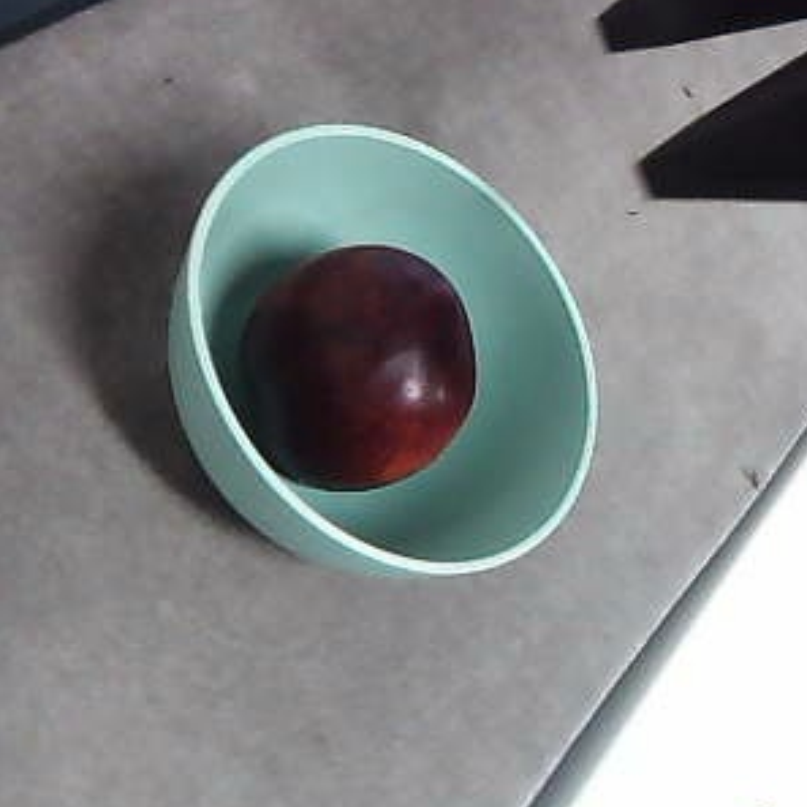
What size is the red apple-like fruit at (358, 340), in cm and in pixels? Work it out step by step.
True span: about 6.0 cm
Edge pixels: (358, 248), (358, 487)
Span in pixels = 487 - 248 = 239 px
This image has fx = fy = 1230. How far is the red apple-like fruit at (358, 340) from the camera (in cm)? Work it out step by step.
Distance = focal length * true span / span in pixels = 1230 * 6.0 / 239 = 30.9 cm
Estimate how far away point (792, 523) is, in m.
0.456
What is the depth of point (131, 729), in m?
0.303
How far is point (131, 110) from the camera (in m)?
0.351
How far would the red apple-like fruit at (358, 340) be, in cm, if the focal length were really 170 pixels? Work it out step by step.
Distance = focal length * true span / span in pixels = 170 * 6.0 / 239 = 4.3 cm
